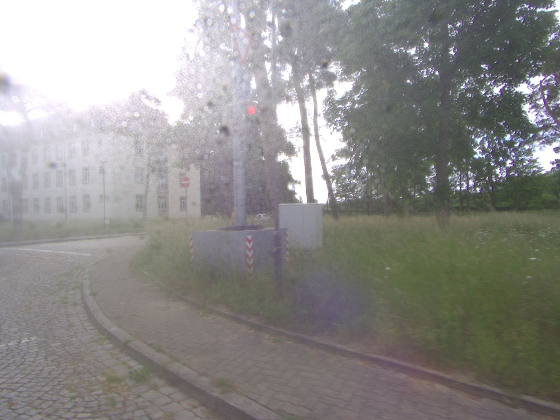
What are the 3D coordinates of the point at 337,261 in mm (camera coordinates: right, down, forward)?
(947, 821, 5725)

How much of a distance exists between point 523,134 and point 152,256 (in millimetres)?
16525

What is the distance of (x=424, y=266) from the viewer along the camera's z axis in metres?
4.76

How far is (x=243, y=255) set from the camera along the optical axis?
5903 millimetres

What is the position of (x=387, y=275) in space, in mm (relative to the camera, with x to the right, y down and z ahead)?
(1574, 924, 5108)

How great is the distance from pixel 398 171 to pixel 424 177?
132 cm

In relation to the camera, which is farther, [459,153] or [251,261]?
[459,153]

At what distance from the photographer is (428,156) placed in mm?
15972

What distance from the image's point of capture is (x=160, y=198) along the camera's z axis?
48684mm

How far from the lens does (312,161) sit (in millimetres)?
18327

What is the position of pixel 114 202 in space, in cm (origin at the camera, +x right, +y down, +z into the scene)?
(-2049, -88, 4173)

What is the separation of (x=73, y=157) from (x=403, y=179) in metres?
44.4

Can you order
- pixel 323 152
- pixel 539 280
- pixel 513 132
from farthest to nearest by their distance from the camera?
pixel 323 152, pixel 513 132, pixel 539 280

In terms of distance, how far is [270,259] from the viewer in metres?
5.20

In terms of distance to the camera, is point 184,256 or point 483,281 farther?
point 184,256

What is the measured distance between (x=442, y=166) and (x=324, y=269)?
43.4 ft

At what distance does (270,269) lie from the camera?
5.12 m

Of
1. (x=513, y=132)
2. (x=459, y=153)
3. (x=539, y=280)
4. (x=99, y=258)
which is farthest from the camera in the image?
(x=459, y=153)

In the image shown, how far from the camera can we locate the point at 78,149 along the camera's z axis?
44808 millimetres

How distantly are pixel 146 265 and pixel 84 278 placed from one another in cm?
144

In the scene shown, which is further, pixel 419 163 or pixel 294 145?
pixel 419 163

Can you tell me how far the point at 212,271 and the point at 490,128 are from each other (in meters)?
14.4

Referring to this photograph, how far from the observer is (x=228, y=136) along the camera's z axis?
22.7ft
